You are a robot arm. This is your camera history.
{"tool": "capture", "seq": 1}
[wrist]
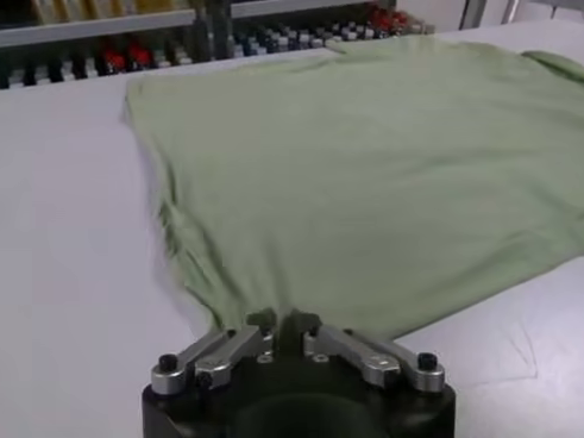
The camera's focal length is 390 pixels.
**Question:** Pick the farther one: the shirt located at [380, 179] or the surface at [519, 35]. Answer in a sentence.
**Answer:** The surface at [519, 35] is more distant.

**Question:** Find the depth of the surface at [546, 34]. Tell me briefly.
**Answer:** Close to 73.7 cm.

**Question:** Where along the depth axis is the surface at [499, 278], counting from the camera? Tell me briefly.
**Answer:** Somewhere near 26.8 cm.

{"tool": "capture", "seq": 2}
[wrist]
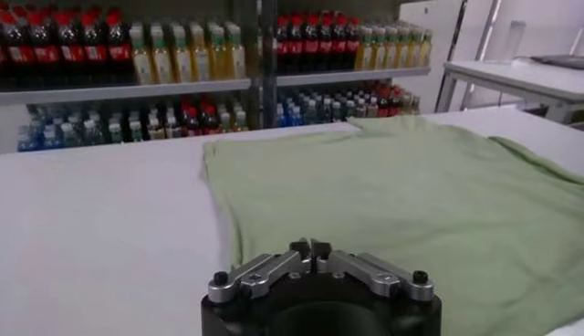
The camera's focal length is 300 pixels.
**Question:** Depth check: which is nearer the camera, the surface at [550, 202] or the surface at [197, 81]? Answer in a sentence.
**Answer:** That would be the surface at [550, 202].

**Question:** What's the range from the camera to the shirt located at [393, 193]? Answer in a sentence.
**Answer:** It's about 43.7 cm away.

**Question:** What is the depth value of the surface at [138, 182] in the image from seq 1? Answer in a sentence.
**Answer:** The camera is 34.5 cm from the surface at [138, 182] in the image from seq 1.

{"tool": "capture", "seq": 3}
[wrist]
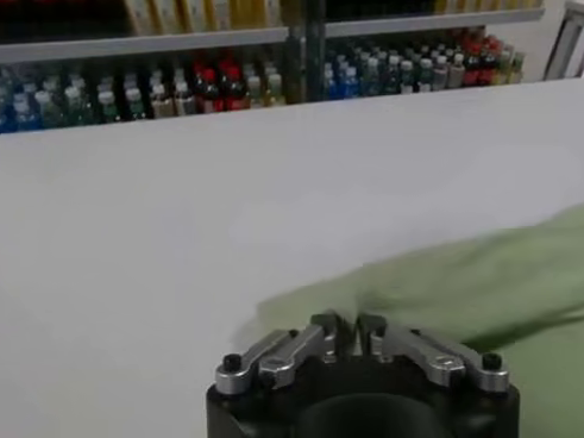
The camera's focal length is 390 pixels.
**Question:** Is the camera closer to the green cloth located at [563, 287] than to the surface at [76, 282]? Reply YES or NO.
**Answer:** YES

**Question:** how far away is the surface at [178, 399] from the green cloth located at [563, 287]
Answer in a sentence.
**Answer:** I'd say 28.9 cm.

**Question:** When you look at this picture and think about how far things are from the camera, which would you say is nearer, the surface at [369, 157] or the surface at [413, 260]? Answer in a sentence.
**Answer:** The closer one is the surface at [413, 260].

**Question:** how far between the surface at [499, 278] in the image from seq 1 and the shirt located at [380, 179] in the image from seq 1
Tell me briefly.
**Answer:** Around 12.7 cm, point to point.

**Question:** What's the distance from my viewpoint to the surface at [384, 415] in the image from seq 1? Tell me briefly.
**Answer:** Maybe 13.7 cm.

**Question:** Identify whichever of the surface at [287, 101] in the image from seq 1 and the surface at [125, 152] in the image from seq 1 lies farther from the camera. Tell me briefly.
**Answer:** Probably the surface at [287, 101] in the image from seq 1.

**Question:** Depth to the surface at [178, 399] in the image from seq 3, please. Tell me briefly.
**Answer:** About 25.4 cm from the camera.

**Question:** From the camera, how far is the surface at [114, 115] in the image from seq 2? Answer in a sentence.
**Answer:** That's 123.9 cm.

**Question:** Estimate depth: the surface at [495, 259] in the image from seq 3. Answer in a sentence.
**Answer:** It's 31.4 cm away.

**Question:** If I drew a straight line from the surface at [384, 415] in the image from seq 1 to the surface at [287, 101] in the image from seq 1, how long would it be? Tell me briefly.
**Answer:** Approximately 40.6 cm.

